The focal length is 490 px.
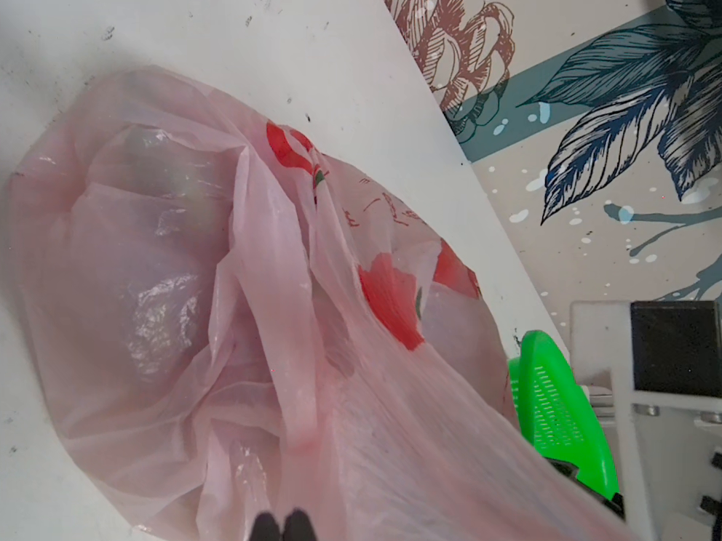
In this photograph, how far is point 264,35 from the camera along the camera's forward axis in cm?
37.5

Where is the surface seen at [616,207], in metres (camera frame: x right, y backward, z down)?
(0.345, -0.749, -0.083)

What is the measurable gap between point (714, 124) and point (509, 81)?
0.761ft

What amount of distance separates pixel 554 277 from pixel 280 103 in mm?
619

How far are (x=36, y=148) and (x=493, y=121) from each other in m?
0.59

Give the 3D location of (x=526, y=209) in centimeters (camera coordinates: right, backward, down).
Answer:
(23.6, -77.6, -8.6)

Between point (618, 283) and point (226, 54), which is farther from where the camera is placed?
point (618, 283)

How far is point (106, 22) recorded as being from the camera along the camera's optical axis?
10.00 inches

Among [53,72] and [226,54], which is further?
[226,54]

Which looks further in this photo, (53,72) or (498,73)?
(498,73)

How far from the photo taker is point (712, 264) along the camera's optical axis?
783mm

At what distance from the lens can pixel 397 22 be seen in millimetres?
615

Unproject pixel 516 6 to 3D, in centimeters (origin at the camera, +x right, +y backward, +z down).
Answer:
(17.1, -58.8, -28.2)

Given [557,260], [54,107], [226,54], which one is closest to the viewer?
[54,107]

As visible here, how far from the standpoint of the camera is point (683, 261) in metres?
0.79

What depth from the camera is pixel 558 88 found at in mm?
647

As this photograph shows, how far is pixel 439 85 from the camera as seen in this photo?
664mm

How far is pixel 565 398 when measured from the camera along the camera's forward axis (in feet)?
1.75

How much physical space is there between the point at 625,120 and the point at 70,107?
643 millimetres

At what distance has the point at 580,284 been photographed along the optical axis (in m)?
0.86

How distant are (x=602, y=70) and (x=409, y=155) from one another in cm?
25.5

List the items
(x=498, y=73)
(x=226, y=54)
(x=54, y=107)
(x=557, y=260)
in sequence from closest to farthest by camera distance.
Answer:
(x=54, y=107) < (x=226, y=54) < (x=498, y=73) < (x=557, y=260)

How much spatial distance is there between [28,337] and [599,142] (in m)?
0.69
